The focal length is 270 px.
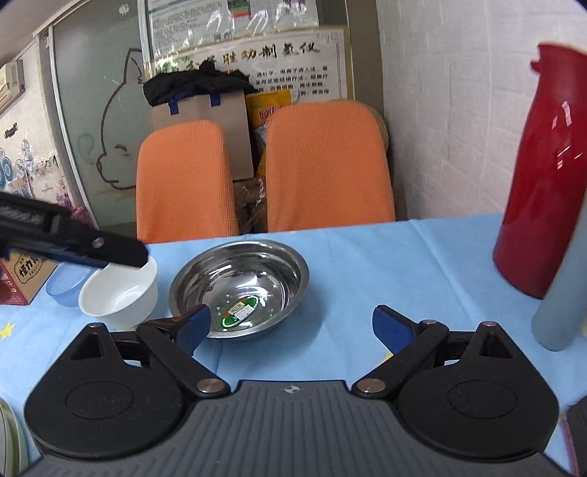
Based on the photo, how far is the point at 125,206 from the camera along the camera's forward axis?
4.617ft

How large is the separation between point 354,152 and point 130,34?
1251mm

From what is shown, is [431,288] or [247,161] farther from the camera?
[247,161]

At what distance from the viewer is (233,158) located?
1.029m

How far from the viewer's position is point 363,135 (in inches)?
29.46

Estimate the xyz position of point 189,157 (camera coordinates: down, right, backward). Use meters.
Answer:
(-0.245, -0.310, -0.753)

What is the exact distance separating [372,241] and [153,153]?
0.747 metres

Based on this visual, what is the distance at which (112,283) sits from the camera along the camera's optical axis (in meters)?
0.303

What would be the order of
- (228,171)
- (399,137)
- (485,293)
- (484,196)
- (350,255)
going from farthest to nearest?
(399,137), (228,171), (484,196), (350,255), (485,293)

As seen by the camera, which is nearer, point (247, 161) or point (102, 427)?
point (102, 427)

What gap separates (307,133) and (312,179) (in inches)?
5.33

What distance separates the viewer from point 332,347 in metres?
0.233

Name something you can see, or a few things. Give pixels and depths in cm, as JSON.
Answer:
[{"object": "white bowl", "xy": [121, 290], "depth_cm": 30.8}]

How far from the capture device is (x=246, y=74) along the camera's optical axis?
102.6 cm

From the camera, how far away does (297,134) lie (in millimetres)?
754

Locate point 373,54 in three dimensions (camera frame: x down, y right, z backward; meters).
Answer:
(-0.796, 0.342, -0.948)

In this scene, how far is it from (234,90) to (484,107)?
33.62 inches

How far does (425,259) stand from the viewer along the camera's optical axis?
0.316 m
